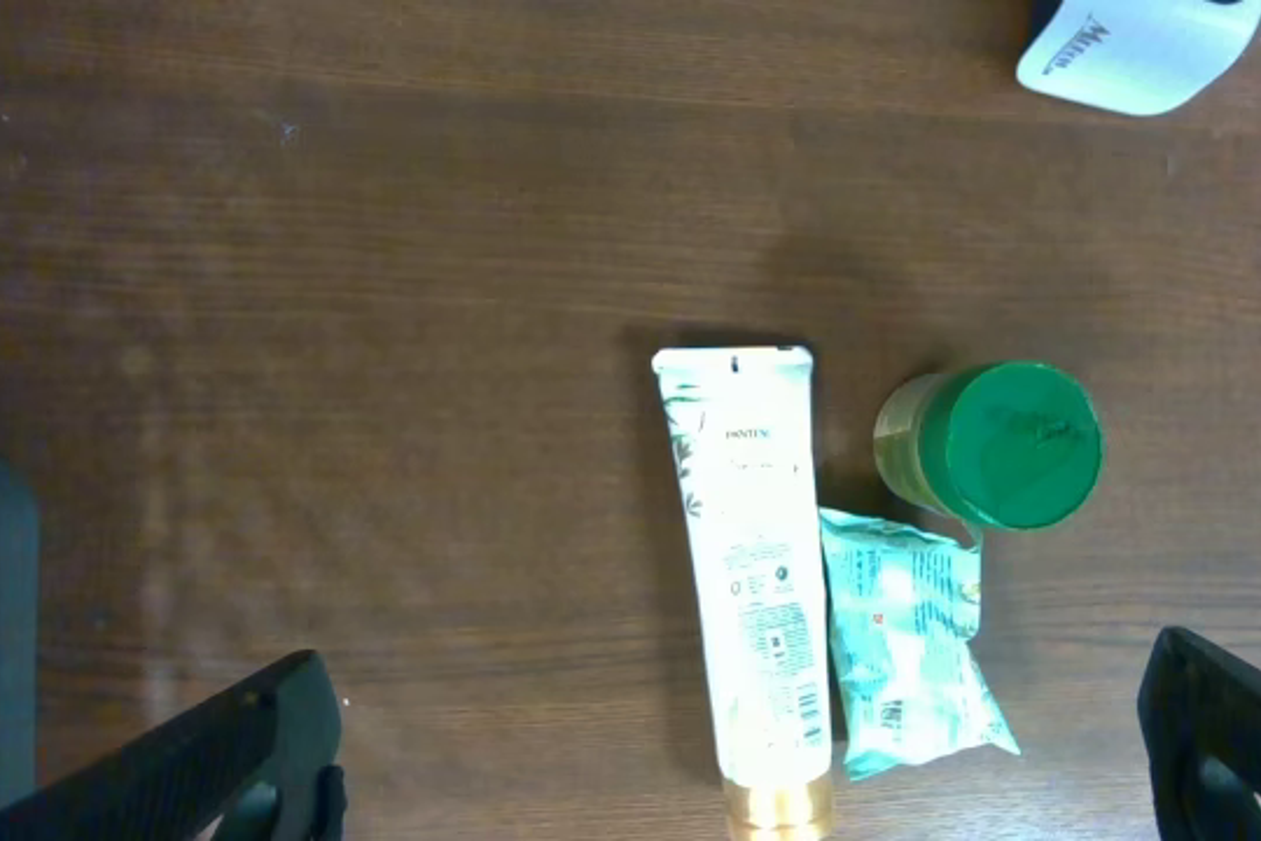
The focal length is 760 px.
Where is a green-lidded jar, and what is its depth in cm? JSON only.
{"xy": [986, 431], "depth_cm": 28.9}
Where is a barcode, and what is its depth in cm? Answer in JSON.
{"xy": [809, 713], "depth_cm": 32.2}
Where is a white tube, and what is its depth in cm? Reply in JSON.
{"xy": [736, 388], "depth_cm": 34.1}
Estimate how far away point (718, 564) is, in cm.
32.3
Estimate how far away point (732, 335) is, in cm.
36.3
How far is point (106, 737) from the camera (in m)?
0.322
